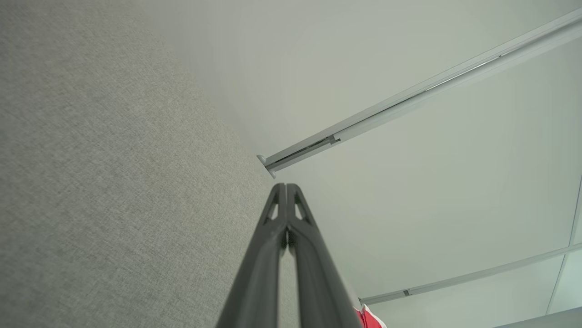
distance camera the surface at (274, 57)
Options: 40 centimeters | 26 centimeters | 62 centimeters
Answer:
62 centimeters
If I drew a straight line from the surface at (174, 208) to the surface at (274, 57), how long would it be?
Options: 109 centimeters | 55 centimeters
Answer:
55 centimeters
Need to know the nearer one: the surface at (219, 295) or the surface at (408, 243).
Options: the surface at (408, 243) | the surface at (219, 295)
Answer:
the surface at (219, 295)
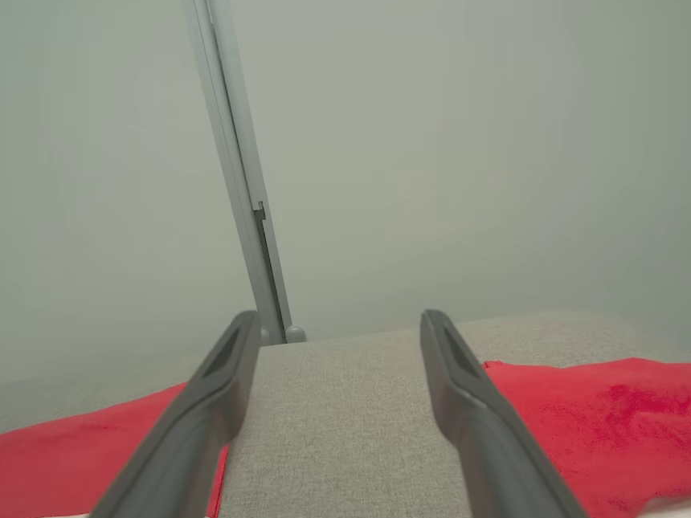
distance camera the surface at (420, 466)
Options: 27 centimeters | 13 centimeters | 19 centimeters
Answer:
27 centimeters
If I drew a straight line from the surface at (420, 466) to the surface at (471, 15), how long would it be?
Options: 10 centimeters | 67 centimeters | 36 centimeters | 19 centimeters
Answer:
67 centimeters
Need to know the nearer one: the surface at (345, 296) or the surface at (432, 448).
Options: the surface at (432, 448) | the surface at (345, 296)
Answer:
the surface at (432, 448)
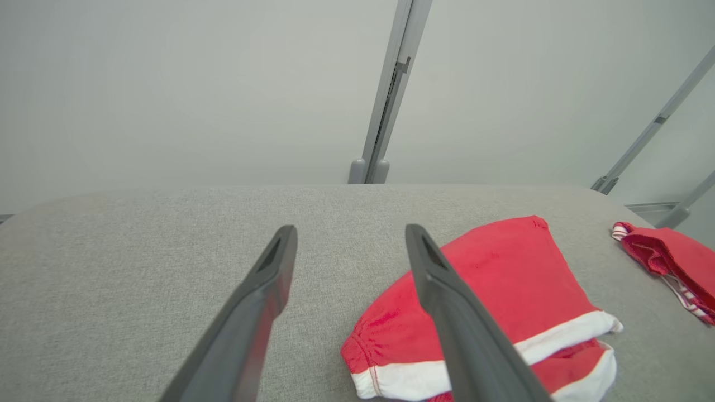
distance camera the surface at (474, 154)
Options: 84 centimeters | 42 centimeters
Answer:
84 centimeters
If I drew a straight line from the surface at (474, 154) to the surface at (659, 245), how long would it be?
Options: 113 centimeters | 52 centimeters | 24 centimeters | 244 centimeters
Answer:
52 centimeters
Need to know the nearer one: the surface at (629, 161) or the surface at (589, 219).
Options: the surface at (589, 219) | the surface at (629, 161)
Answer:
the surface at (589, 219)
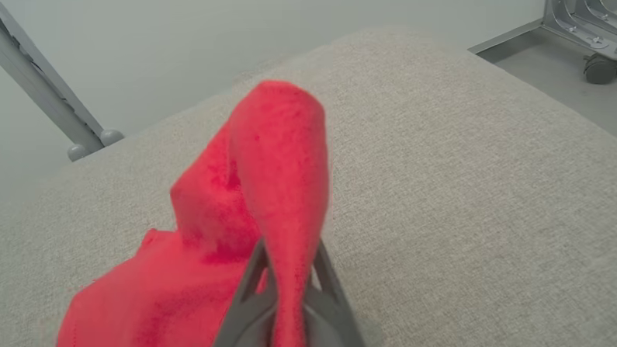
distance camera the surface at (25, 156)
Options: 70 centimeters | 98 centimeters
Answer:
70 centimeters
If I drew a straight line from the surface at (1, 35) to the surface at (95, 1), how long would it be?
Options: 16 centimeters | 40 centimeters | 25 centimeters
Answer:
16 centimeters
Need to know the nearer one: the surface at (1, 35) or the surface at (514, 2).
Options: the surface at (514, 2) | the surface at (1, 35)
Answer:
the surface at (1, 35)
